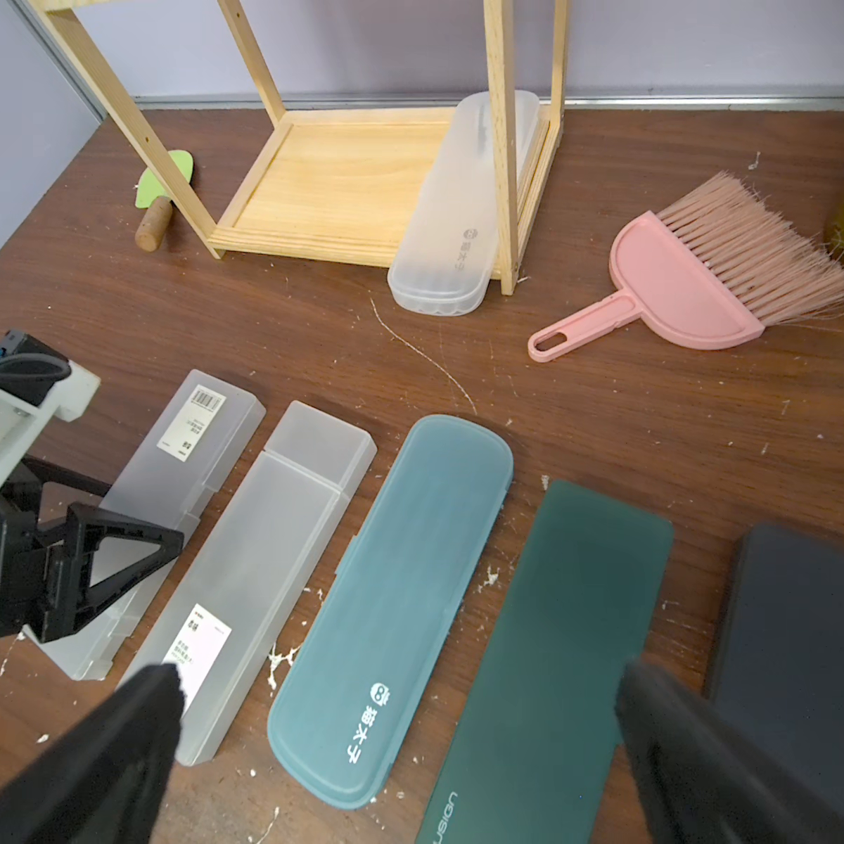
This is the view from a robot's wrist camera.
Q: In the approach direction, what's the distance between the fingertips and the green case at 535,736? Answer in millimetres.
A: 85 mm ahead.
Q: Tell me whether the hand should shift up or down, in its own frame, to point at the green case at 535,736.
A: You'd move down.
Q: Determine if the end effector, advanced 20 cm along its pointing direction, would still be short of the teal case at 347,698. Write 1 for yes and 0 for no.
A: 0
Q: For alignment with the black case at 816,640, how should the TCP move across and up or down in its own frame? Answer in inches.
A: It's 8.1 in to the right and 3.8 in down in the gripper's frame.
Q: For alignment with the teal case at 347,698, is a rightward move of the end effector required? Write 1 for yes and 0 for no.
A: 0
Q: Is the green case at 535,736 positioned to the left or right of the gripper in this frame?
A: The green case at 535,736? right.
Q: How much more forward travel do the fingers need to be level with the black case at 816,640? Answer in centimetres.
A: 9.7 cm more.
